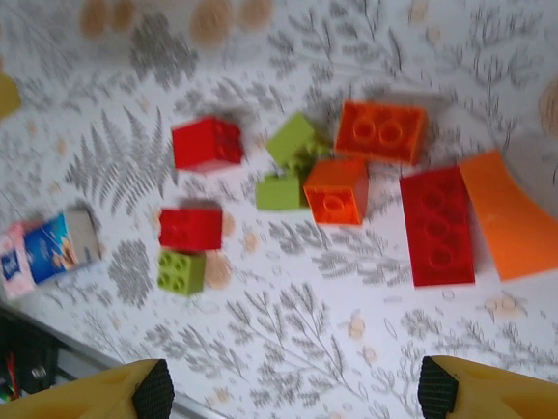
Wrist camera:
Before I do anything, I need to know how wide the lime green brick at (182, 270) is. [inches]
It measures about 1.4 in.
Quick check: the green lego at (298, 139) wider than 0.76 in? Answer yes or no.
yes
Which is farther away in this picture, the green lego at (298, 139) or the lime green brick at (182, 270)?
The lime green brick sits farther back.
